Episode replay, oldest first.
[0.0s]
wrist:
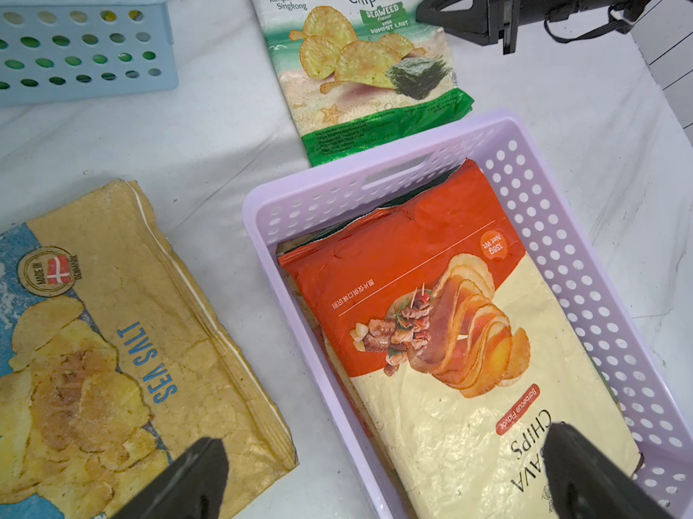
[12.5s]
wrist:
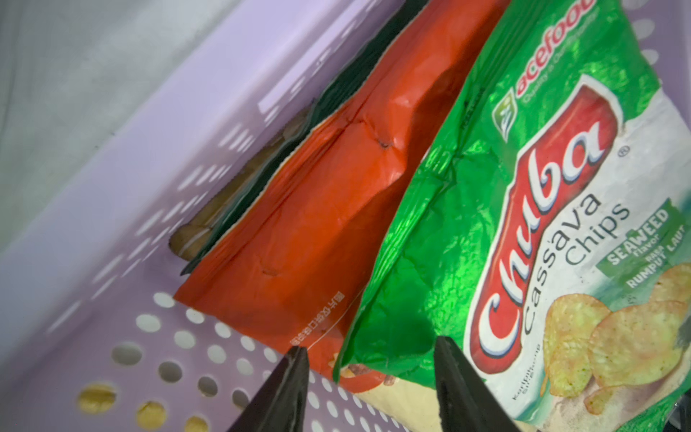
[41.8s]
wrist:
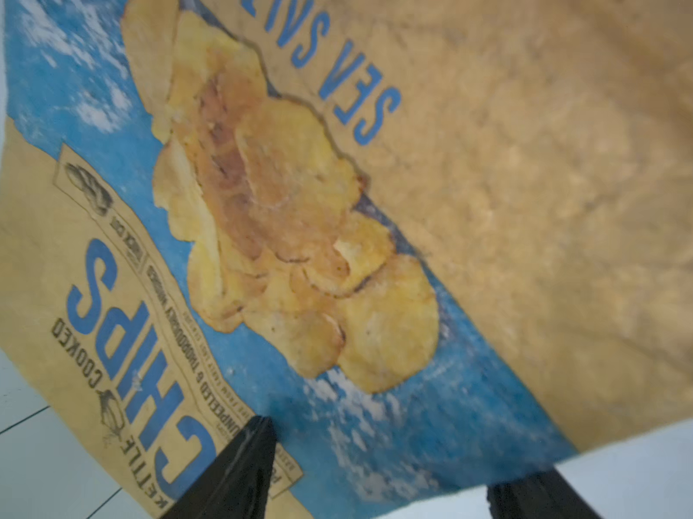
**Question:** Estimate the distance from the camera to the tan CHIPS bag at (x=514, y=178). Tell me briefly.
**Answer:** Close to 2.0 inches.

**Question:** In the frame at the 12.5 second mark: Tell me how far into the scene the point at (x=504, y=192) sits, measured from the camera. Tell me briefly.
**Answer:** Looks like 3.8 inches.

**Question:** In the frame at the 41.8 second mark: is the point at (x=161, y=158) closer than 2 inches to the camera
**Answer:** no

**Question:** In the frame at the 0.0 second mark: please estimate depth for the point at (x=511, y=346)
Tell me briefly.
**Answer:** 9.7 inches from the camera.

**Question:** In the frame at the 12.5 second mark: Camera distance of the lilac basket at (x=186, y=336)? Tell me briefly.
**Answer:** It's about 3.7 inches away.

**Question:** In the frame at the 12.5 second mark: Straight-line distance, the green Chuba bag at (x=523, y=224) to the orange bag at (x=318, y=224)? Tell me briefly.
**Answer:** Straight line: 3.5 inches.

